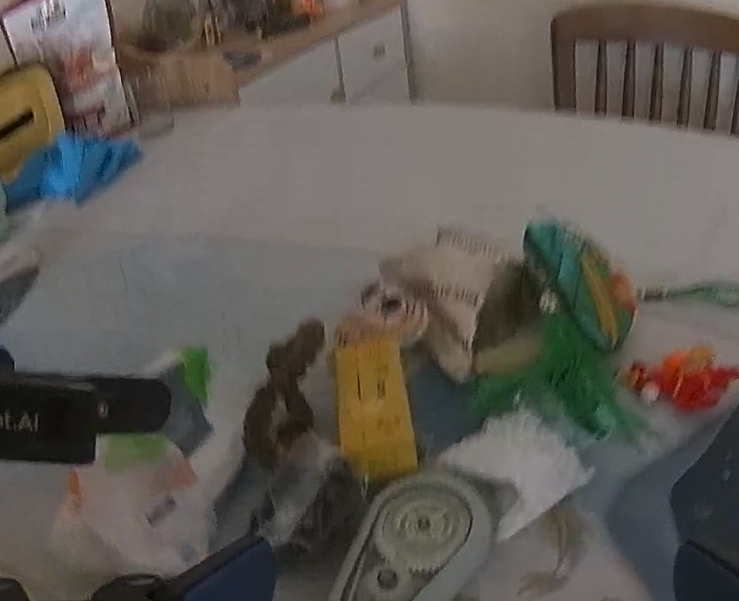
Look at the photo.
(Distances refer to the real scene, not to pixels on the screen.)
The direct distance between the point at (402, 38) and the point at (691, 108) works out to 58.8 cm.
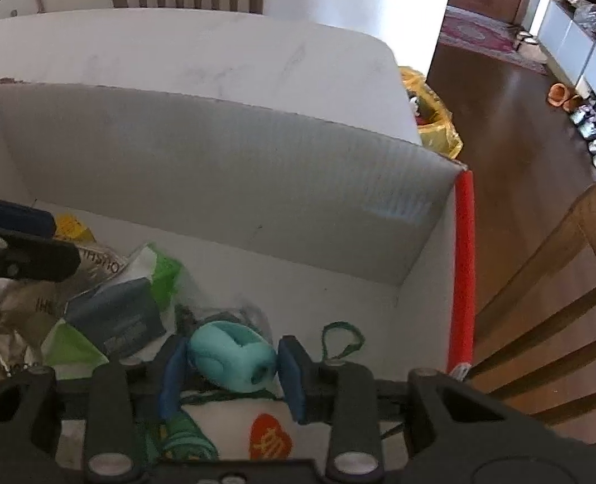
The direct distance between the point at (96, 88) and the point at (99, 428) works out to 18.0 cm.
